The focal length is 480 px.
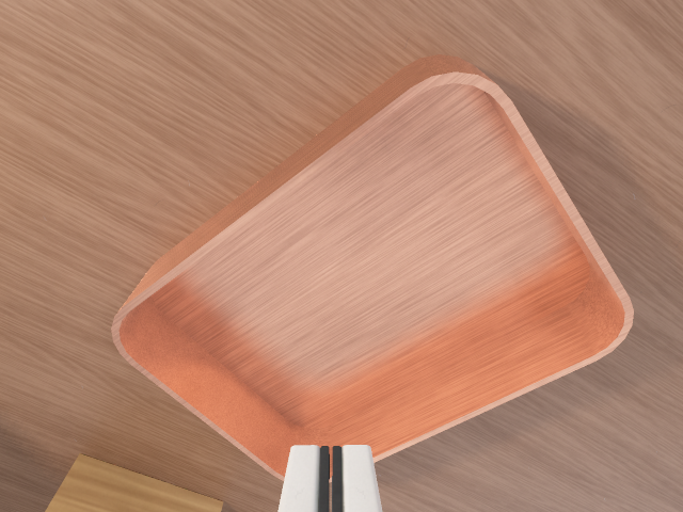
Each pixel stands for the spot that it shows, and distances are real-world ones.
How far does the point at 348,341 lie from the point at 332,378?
0.030 metres

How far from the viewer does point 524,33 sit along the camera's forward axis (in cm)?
19.7

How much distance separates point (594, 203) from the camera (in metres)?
0.232

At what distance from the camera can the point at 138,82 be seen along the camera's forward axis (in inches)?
8.38

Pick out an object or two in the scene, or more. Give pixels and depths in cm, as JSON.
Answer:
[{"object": "tray", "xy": [380, 280], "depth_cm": 25.6}]

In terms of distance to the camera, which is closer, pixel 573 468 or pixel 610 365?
pixel 610 365

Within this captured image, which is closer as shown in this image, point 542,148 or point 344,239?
point 542,148

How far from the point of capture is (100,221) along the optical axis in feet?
0.816

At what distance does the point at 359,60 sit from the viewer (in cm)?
20.4

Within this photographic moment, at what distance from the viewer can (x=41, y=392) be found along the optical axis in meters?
0.314

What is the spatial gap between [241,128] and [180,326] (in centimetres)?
12.3

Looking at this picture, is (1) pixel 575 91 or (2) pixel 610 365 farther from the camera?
(2) pixel 610 365

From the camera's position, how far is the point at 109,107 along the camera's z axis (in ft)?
0.718

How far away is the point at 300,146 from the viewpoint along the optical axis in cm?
22.4

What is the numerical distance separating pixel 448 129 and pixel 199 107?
0.368 ft

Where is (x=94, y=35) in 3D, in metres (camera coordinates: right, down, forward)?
(-0.104, -0.093, 0.204)

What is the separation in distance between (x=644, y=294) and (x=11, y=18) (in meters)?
0.327

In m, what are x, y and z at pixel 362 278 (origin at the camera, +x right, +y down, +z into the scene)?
(0.011, 0.012, 0.256)
